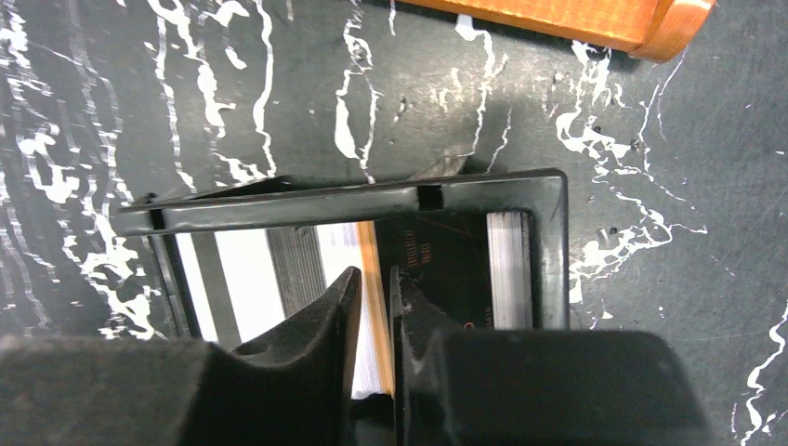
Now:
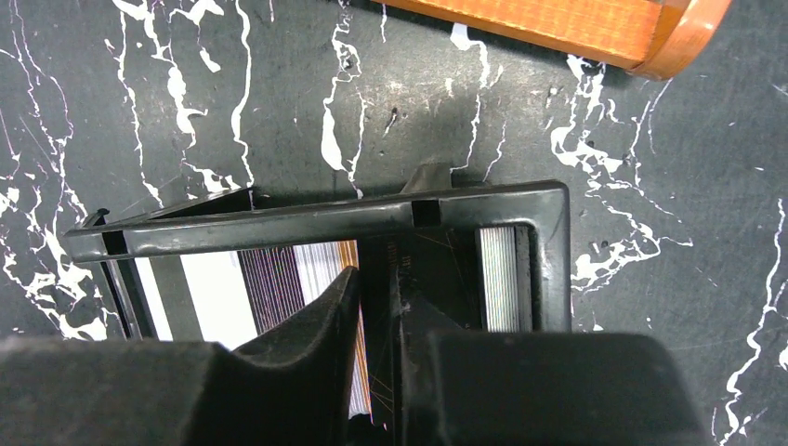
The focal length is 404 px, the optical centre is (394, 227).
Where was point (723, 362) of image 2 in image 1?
[743, 356]
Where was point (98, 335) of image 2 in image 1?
[142, 311]
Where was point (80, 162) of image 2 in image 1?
[127, 153]
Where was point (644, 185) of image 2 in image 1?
[654, 170]
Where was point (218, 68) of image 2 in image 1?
[244, 65]
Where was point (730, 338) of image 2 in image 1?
[751, 331]
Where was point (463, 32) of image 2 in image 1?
[468, 22]
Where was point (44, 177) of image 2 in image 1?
[98, 168]
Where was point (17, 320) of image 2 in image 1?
[74, 294]
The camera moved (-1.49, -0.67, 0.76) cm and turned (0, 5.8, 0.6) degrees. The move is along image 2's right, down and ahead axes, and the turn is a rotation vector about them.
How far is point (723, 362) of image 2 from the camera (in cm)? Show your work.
Same point in image 1: (743, 356)
Lens distortion: small
With the camera's turn undone = (743, 356) rotated by (0, -5.8, -0.6) degrees = (678, 343)
Parallax in x = 678 - 723 = -45 px
Pixels from centre = 678 - 394 = 284 px
Depth = (focal length * move right - pixels from centre * move ahead) / parallax = (404 * (-1.49) - 284 * 0.76) / (-45) = (-601.96 - 215.84) / (-45) = -817.8 / (-45) = 18.2 cm
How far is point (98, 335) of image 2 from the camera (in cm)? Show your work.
Same point in image 1: (142, 311)
Lens distortion: small
With the camera's turn undone = (142, 311) rotated by (0, -5.8, -0.6) degrees = (82, 320)
Parallax in x = 82 - 98 = -16 px
Pixels from centre = 82 - 394 = -312 px
Depth = (focal length * move right - pixels from centre * move ahead) / parallax = (404 * (-1.49) - (-312) * 0.76) / (-16) = (-601.96 - (-237.12)) / (-16) = -364.84 / (-16) = 22.8 cm
